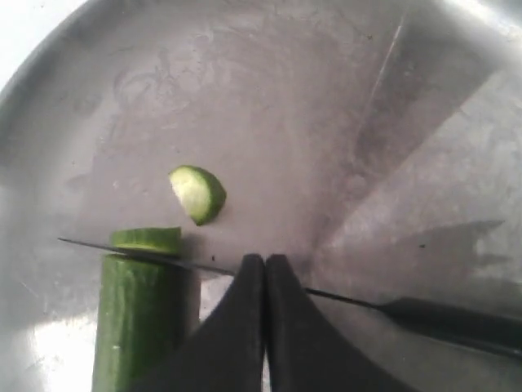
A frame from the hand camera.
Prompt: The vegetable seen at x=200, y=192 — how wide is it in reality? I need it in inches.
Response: The vegetable seen at x=200, y=192: about 0.6 inches.

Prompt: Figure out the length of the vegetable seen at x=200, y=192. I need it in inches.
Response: 0.9 inches end to end.

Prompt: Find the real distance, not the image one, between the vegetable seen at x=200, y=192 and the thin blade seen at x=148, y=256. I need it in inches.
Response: That's roughly 1.2 inches.

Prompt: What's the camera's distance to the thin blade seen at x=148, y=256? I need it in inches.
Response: Approximately 5.5 inches.

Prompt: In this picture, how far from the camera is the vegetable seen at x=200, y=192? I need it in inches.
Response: About 5.9 inches.

